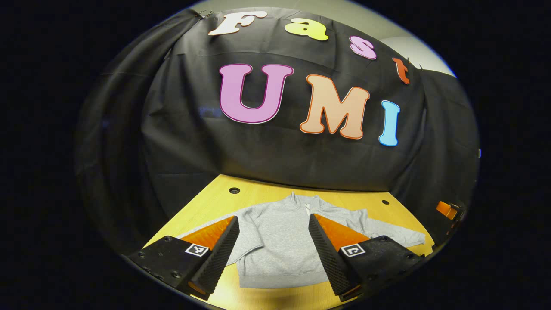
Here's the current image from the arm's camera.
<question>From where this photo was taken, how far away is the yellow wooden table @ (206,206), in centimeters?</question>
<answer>43.2</answer>
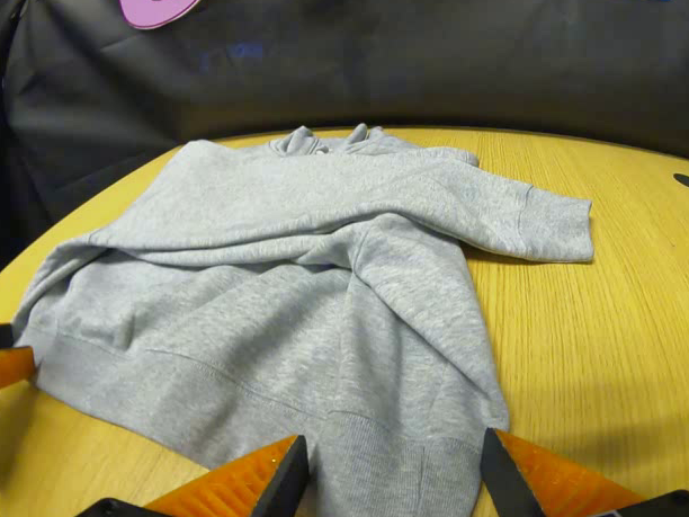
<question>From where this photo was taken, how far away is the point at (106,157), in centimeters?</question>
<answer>69.1</answer>
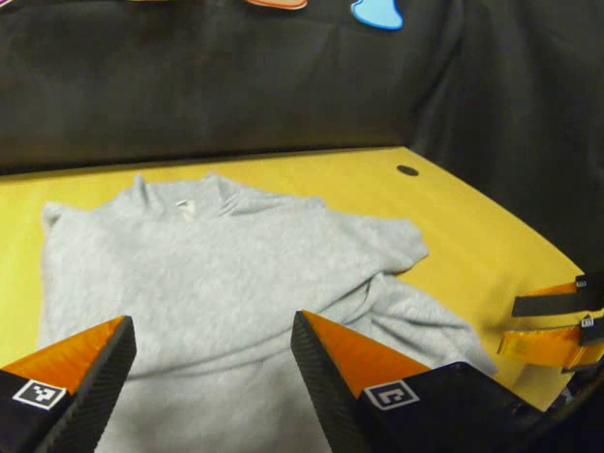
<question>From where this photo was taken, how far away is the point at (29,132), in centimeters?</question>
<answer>31.6</answer>
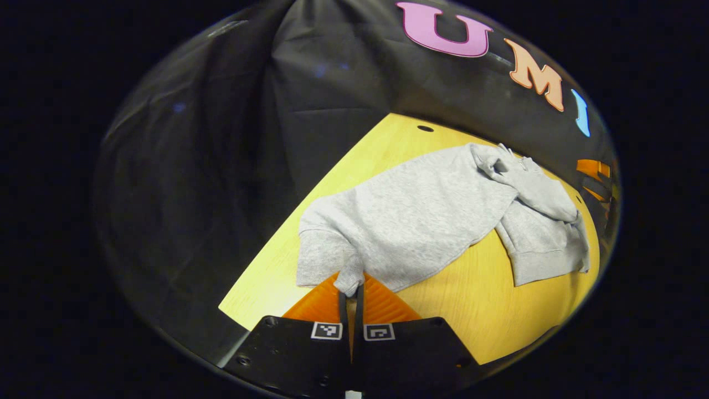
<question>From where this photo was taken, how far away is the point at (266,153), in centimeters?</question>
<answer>50.1</answer>
